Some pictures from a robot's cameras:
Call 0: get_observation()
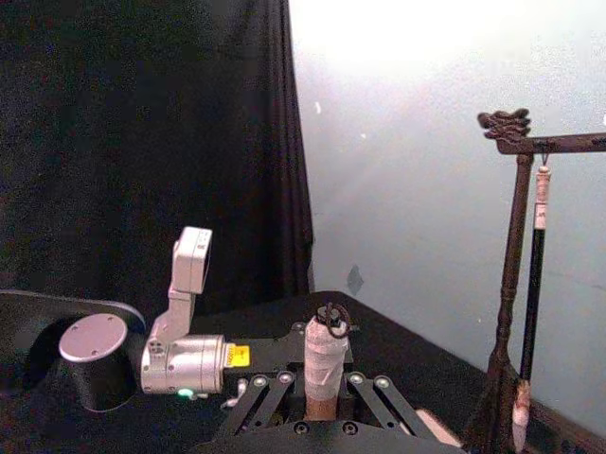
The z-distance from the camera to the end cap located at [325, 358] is 11.4 cm.
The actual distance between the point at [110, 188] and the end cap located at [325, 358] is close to 83.9 cm.
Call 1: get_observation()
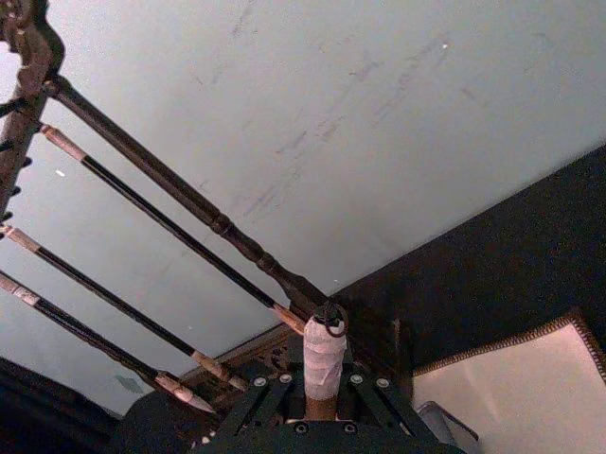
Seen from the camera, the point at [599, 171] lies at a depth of 29.7 cm.
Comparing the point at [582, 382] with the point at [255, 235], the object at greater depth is the point at [255, 235].
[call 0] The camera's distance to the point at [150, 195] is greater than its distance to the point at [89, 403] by 50.1 cm.
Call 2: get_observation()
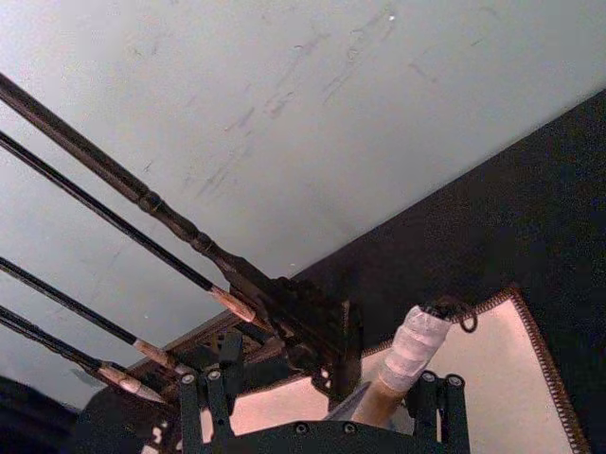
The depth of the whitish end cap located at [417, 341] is 13.0 cm.
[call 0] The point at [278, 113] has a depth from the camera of 97.9 cm.
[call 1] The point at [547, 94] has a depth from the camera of 30.3 cm.
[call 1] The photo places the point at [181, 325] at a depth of 63.9 cm.
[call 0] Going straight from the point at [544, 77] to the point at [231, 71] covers 70.5 cm.
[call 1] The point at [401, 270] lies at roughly 41.5 cm from the camera.
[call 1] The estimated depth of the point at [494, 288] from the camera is 30.4 cm.
